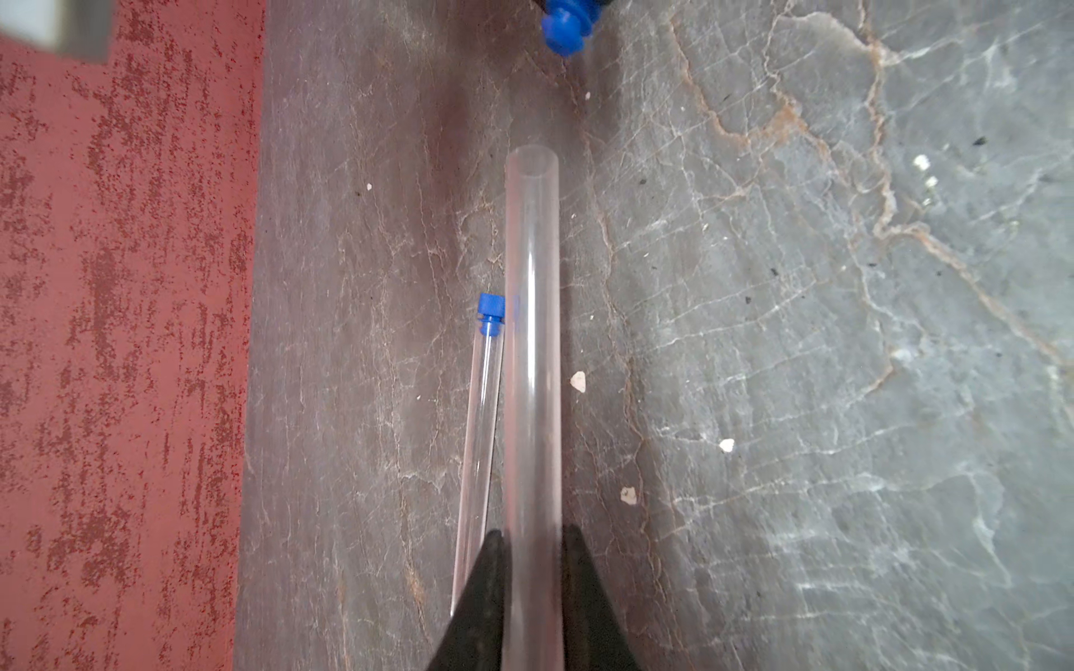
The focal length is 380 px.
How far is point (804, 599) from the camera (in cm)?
11.6
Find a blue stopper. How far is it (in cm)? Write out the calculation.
Location: (561, 33)
Opposite edges: (542, 28), (592, 28)
Apparent size = 592 - 542 = 50 px
True size ≈ 1.4 cm
Depth = focal length × true size / apparent size = 380 × 1.4 / 50 = 10.6 cm
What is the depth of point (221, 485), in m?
0.454
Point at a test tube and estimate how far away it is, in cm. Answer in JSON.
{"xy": [486, 364], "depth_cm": 20.3}
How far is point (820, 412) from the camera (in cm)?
11.7
